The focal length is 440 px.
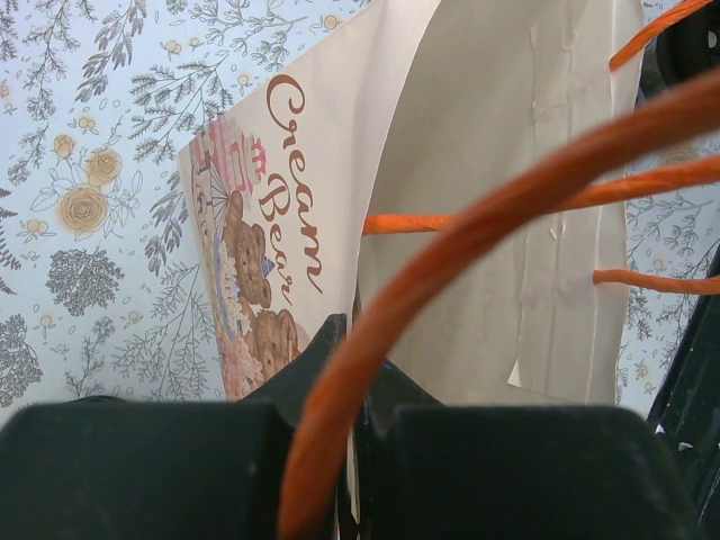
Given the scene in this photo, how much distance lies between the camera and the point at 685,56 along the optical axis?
0.981ft

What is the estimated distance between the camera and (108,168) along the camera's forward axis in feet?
1.231

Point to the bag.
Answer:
[506,169]

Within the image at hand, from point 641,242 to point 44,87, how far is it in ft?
1.784

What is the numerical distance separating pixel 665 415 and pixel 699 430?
3.3cm

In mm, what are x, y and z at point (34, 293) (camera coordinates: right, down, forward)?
(-266, 16, 367)

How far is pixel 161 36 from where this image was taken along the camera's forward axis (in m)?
0.383

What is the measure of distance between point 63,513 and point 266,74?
16.06 inches

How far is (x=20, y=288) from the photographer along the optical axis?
1.202 ft

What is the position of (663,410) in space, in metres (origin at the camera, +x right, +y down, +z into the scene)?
(0.279, 0.121, 0.390)

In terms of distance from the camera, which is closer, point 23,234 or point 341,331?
point 341,331

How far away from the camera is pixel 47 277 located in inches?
14.48

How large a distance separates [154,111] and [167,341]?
0.198m

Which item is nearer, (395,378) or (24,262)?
(395,378)

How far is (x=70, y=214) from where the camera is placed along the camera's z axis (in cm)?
37.2

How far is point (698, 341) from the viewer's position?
1.289 feet

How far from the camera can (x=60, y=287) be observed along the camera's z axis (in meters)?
0.368

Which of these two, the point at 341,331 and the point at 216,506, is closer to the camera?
the point at 216,506
